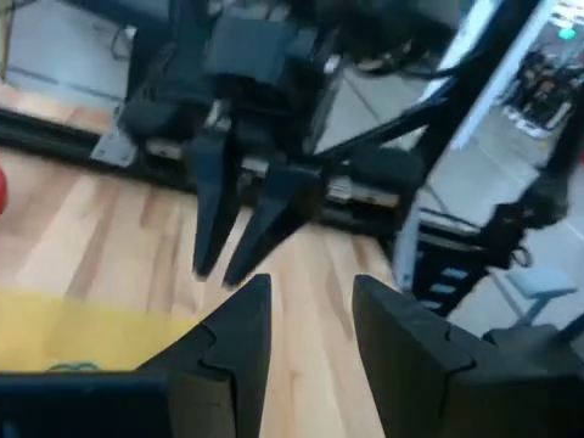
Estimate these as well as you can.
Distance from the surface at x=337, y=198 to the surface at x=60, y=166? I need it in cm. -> 42 cm
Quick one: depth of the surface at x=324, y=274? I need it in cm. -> 53 cm
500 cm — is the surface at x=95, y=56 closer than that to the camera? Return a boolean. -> True
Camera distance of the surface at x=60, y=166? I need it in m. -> 0.50 m
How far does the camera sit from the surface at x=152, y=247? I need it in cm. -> 45 cm
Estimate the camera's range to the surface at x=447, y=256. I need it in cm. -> 69 cm
